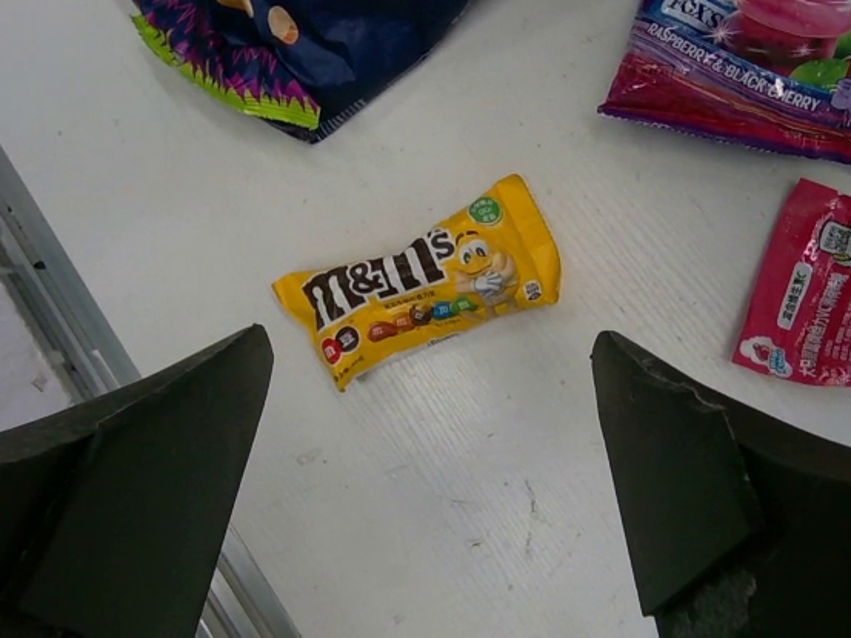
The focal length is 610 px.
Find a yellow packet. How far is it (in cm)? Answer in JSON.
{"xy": [419, 280], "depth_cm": 27.6}
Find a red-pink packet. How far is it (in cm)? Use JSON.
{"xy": [848, 283], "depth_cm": 26.3}
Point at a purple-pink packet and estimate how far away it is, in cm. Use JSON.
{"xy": [780, 23], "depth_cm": 24.8}
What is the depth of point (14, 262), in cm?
35.3
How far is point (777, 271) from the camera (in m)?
0.272
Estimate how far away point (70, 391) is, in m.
0.338
